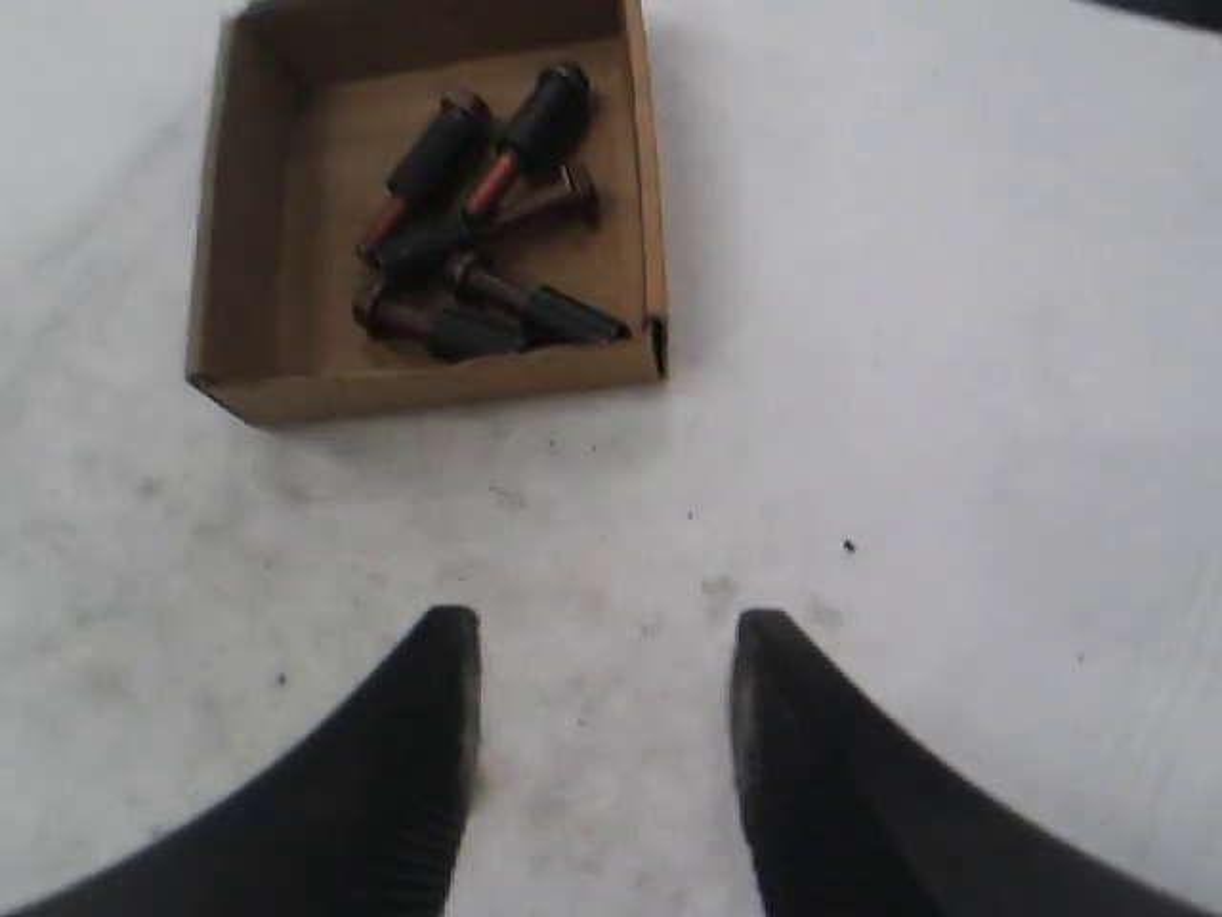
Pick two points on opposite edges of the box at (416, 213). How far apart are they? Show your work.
True size ≈ 15.6 cm
Opposite edges: (199, 213), (661, 213)
Apparent size = 661 - 199 = 462 px
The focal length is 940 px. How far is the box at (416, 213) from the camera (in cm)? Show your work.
Distance = focal length * true size / apparent size = 940 * 15.6 / 462 = 31.7 cm
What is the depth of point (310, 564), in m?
0.31
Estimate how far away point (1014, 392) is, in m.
0.29
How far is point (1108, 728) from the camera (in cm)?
25.8
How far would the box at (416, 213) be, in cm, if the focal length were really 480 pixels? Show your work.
Distance = focal length * true size / apparent size = 480 * 15.6 / 462 = 16.2 cm
